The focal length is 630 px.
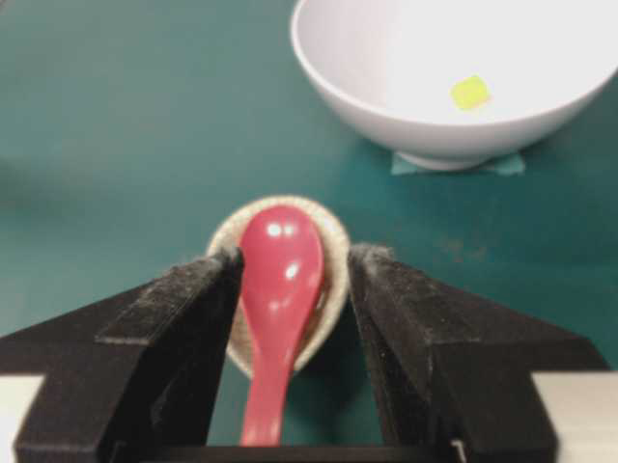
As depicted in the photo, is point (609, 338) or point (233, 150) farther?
point (233, 150)

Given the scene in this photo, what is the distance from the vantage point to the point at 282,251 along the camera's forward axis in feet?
0.886

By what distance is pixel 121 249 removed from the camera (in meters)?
0.315

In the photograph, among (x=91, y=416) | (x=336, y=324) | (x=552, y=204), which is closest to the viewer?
(x=91, y=416)

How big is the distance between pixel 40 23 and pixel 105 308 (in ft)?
1.401

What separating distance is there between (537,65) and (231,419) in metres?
0.237

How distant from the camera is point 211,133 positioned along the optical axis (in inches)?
14.29

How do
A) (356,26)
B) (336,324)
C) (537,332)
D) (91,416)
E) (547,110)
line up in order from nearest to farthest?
(91,416) → (537,332) → (547,110) → (336,324) → (356,26)

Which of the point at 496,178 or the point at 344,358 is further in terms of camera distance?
the point at 496,178

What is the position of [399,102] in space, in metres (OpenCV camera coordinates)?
(0.051, -0.074, 0.339)

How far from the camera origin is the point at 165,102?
386 millimetres

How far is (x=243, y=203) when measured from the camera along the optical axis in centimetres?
32.6

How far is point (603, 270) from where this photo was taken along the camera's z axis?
27.7cm

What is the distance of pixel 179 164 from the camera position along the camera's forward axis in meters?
0.350

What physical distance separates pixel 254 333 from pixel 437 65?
19.7 centimetres

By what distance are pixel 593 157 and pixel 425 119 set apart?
0.121 meters

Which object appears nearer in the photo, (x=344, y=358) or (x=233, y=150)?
(x=344, y=358)

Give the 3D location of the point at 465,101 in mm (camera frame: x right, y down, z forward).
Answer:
(84, -73, 329)

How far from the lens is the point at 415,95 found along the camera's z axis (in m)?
0.344

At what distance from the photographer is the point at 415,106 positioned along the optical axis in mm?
339

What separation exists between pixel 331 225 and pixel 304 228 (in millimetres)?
12

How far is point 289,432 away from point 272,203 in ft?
0.332

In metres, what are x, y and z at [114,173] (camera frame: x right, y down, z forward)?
(-0.107, -0.038, 0.351)
